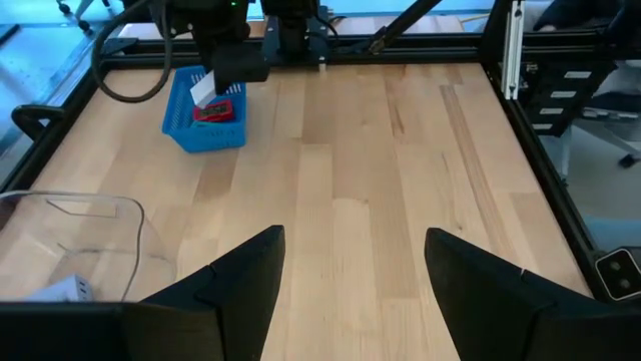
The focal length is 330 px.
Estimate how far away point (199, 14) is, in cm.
36.4
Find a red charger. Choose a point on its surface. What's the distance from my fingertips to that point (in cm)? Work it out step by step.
Where the fingertips would meet: at (353, 240), depth ≈ 11.0 cm
Red charger: at (216, 113), depth ≈ 51.6 cm
Forward = object depth - fingertip depth = 51.6 - 11.0 = 40.6 cm
Right of the fingertips ≈ -18.0 cm
Down from the fingertips ≈ -13.1 cm
Straight-line distance = sqrt(forward^2 + right^2 + down^2) = sqrt(40.6^2 + (-18.0)^2 + (-13.1)^2) = 46.3 cm
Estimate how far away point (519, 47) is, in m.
0.52
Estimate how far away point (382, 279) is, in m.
0.36
